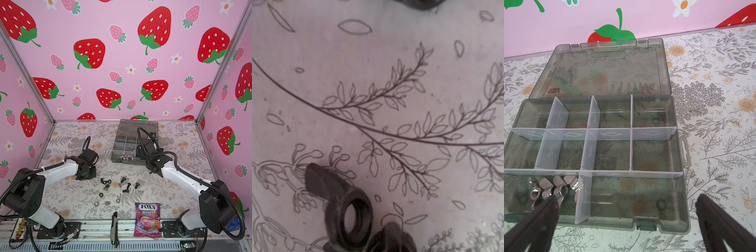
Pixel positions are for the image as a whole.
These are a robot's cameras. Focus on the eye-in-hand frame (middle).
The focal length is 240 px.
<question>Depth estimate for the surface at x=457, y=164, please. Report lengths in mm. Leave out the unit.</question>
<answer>90</answer>
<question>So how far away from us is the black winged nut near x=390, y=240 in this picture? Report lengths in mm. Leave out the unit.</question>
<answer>88</answer>
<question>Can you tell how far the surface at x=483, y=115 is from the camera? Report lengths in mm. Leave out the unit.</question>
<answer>87</answer>
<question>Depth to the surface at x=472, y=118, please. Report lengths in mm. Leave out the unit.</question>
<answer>88</answer>
